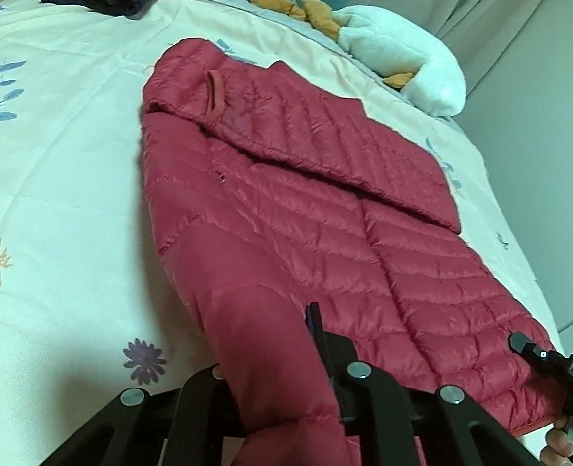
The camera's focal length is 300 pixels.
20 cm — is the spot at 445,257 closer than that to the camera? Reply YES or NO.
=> NO
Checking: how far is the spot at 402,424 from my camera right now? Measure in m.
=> Estimated at 0.059 m.
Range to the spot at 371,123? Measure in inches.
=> The camera is 14.7 in from the spot at 371,123.
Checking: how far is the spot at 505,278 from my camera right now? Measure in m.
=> About 0.492 m from the camera.
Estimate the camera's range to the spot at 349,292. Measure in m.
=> Roughly 0.209 m.
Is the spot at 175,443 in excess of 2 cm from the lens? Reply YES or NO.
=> YES
